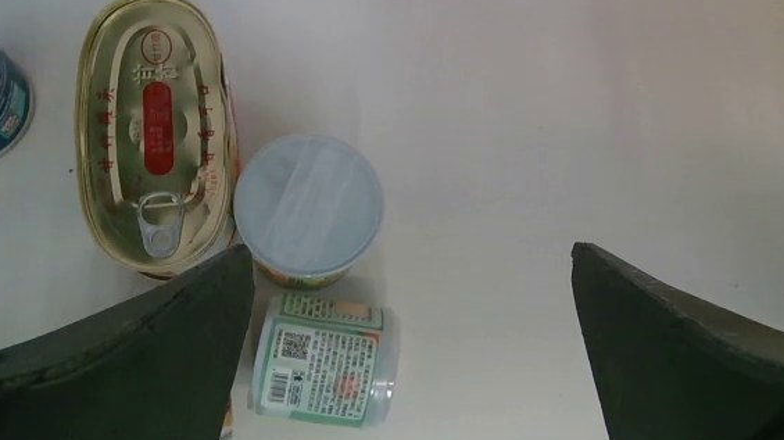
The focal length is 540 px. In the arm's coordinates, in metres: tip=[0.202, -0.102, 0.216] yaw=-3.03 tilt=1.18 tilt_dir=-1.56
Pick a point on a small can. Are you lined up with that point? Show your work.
Small can: pixel (326, 358)
Going straight down, the gripper lands at: (349, 307)
Error right in the picture ≈ -0.012 m
Error up in the picture ≈ -0.027 m
Picture right, in the arm's axes = (cos(yaw), sin(yaw)) = (cos(-3.03), sin(-3.03)) = (-0.994, -0.111)
Picture up, in the arm's axes = (-sin(yaw), cos(yaw)) = (0.111, -0.994)
Move = error right × picture right + error up × picture up = -0.012 × (-0.994, -0.111) + (-0.027) × (0.111, -0.994) = (0.009, 0.028) m
New position = tip + move = (0.202, -0.102) + (0.009, 0.028) = (0.211, -0.074) m
Length of the move = √(0.009² + 0.028²) = 0.029 m
Lined up (within 0.02 m)? 0.029 ≥ 0.02, so no
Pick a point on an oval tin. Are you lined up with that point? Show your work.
Oval tin: pixel (157, 170)
Going straight down, the gripper lands at: (349, 307)
Error right in the picture ≈ -0.100 m
Error up in the picture ≈ 0.062 m
Picture right, in the arm's axes = (cos(yaw), sin(yaw)) = (cos(-3.03), sin(-3.03)) = (-0.994, -0.111)
Picture up, in the arm's axes = (-sin(yaw), cos(yaw)) = (0.111, -0.994)
Move = error right × picture right + error up × picture up = -0.100 × (-0.994, -0.111) + 0.062 × (0.111, -0.994) = (0.106, -0.051) m
New position = tip + move = (0.202, -0.102) + (0.106, -0.051) = (0.308, -0.153) m
Length of the move = √(0.106² + (-0.051)²) = 0.118 m
Lined up (within 0.02 m)? 0.118 ≥ 0.02, so no
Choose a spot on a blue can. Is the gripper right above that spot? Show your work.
Blue can: pixel (0, 86)
Going straight down, the gripper lands at: (349, 307)
Error right in the picture ≈ -0.196 m
Error up in the picture ≈ 0.118 m
Picture right, in the arm's axes = (cos(yaw), sin(yaw)) = (cos(-3.03), sin(-3.03)) = (-0.994, -0.111)
Picture up, in the arm's axes = (-sin(yaw), cos(yaw)) = (0.111, -0.994)
Move = error right × picture right + error up × picture up = -0.196 × (-0.994, -0.111) + 0.118 × (0.111, -0.994) = (0.208, -0.096) m
New position = tip + move = (0.202, -0.102) + (0.208, -0.096) = (0.410, -0.198) m
Length of the move = √(0.208² + (-0.096)²) = 0.229 m
Lined up (within 0.02 m)? 0.229 ≥ 0.02, so no
